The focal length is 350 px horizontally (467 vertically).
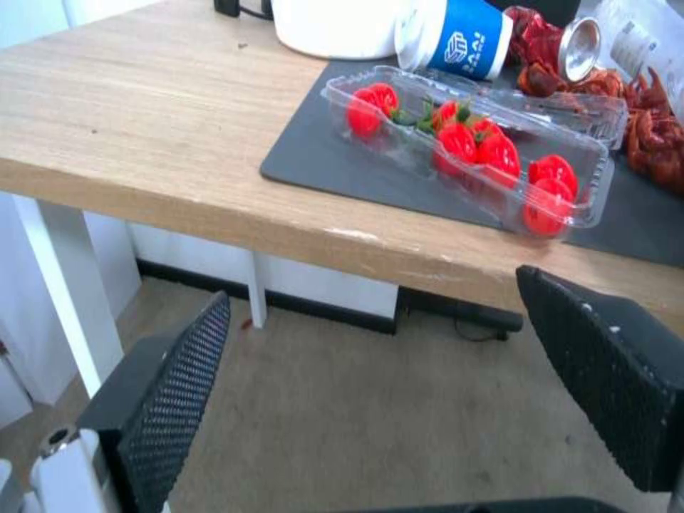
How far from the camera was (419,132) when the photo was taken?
0.236 metres

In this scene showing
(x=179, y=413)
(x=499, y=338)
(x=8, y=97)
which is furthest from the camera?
(x=499, y=338)

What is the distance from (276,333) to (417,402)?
455 millimetres

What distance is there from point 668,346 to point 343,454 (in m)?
0.874

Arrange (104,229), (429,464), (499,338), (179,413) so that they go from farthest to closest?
1. (499,338)
2. (104,229)
3. (429,464)
4. (179,413)

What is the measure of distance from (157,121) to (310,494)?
28.49 inches

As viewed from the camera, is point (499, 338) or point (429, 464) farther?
point (499, 338)

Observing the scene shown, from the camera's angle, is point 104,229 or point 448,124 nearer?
point 448,124

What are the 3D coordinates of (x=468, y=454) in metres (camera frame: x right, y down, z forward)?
(0.331, 0.373, 0.901)

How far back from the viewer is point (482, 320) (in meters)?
1.127

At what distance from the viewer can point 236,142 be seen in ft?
0.887

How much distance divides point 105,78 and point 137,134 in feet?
0.402

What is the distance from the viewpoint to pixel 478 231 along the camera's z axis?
0.710 ft

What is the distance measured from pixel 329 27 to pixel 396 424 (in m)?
0.773

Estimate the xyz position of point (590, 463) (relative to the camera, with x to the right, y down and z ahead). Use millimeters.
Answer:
(660, 397, 912)

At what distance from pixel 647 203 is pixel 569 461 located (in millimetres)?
874

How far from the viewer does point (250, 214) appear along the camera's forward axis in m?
0.212

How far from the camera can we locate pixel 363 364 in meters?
1.048

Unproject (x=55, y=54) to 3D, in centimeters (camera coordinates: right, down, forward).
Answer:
(-30.7, -16.9, 36.5)

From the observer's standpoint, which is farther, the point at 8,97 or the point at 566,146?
the point at 8,97

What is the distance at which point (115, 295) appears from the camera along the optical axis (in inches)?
42.52

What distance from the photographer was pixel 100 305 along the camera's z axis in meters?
0.453

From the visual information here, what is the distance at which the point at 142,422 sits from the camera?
0.246ft
